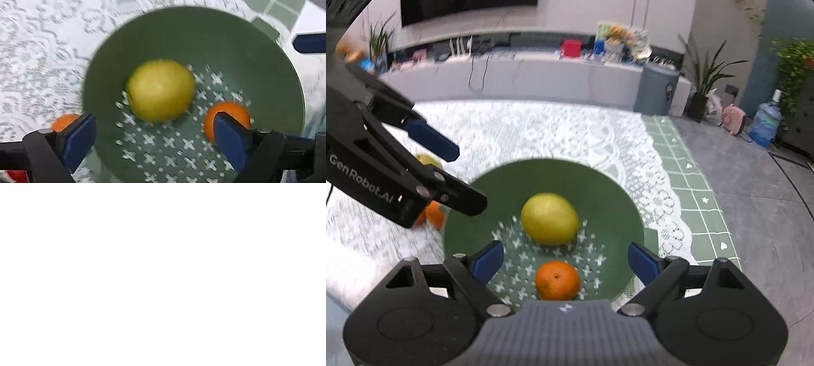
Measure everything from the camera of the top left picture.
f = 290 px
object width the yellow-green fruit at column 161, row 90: 7 centimeters.
